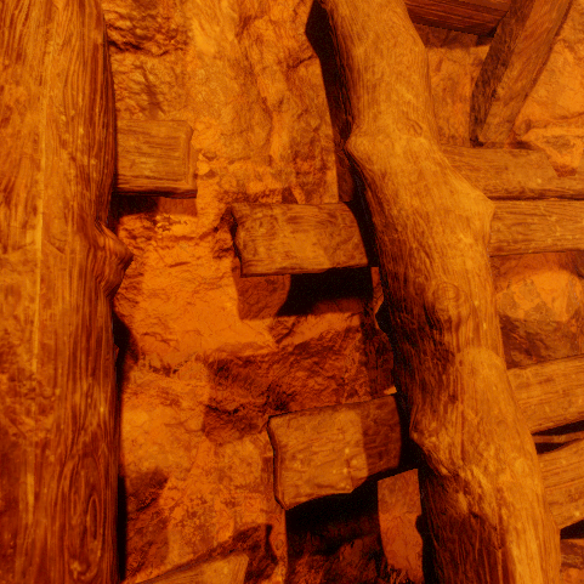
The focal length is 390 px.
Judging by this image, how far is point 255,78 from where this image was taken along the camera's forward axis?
58.2 inches

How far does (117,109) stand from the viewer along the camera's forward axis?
4.06 ft

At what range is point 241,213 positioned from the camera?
1.31 meters

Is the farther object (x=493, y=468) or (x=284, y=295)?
(x=284, y=295)

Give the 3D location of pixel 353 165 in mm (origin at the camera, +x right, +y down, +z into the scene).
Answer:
(204, -418, 1252)

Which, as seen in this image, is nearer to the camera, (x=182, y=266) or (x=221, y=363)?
(x=182, y=266)

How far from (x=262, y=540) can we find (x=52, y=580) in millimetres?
964

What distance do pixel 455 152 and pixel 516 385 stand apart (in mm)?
993

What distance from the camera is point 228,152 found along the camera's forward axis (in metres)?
1.37

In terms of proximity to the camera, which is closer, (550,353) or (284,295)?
(284,295)

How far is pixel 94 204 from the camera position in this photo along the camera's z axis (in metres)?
0.94

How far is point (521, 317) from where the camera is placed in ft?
6.36

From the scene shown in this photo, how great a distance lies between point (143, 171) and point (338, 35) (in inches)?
34.2

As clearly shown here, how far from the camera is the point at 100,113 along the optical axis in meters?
1.01

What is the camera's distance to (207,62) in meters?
1.30

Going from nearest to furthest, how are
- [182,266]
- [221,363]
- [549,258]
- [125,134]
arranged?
[125,134]
[182,266]
[221,363]
[549,258]

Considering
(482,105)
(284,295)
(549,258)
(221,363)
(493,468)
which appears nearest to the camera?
(493,468)

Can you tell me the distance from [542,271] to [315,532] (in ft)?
5.25

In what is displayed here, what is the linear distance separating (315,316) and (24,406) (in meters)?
1.06

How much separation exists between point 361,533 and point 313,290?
106cm

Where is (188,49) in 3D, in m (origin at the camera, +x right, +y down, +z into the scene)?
(-0.34, -0.80, 1.25)

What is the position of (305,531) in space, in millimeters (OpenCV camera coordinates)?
(55, 946, 1599)

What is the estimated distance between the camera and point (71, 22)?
3.15 ft
